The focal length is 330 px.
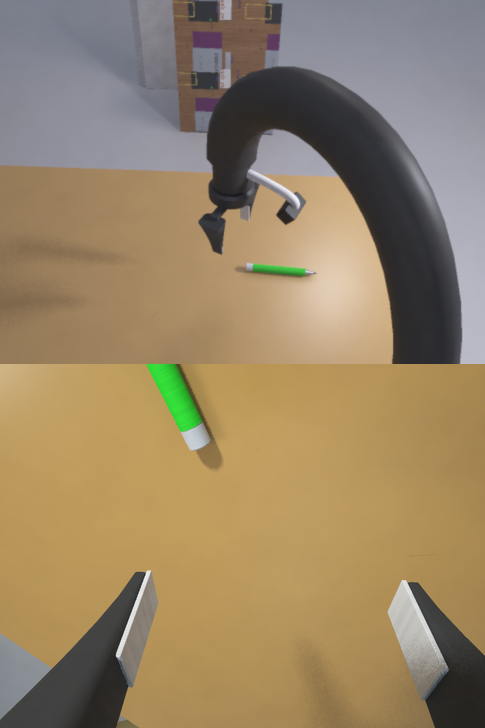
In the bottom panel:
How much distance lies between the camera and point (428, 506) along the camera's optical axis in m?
0.243

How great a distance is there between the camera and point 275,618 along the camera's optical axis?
12.82 inches

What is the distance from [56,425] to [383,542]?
250 mm

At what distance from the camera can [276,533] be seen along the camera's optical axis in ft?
0.860

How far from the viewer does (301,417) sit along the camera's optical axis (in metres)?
0.207

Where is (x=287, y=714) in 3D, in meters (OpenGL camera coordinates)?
(0.061, -0.228, -0.447)

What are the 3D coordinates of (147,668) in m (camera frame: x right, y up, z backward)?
(-0.111, -0.144, -0.388)

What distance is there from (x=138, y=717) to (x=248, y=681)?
0.186m

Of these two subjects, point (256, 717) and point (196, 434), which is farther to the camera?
point (256, 717)

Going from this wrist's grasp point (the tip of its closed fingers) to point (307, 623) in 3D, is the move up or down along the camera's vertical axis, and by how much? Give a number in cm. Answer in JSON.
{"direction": "down", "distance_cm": 6.0}

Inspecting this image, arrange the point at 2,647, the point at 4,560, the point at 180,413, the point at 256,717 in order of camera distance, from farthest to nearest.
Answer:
the point at 2,647 → the point at 256,717 → the point at 4,560 → the point at 180,413

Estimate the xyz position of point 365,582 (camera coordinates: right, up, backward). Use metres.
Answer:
(0.109, -0.032, -0.292)

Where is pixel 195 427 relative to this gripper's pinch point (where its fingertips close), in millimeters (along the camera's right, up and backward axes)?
(-40, 88, -75)

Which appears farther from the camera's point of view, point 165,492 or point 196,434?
point 165,492

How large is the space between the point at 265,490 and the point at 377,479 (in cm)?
7.8

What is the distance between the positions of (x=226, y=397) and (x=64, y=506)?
5.85 inches

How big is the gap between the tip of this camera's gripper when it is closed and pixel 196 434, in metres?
0.121

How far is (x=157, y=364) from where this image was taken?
178mm

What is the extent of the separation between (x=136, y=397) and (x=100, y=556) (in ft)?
0.458

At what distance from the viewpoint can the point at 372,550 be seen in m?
0.270

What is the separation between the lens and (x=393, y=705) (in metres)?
0.424

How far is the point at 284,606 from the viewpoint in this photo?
1.031ft

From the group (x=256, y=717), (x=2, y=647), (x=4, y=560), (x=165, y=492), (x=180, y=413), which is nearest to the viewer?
(x=180, y=413)

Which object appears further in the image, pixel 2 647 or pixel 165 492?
pixel 2 647

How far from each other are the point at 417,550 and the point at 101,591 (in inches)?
10.96

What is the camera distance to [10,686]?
81.12 inches
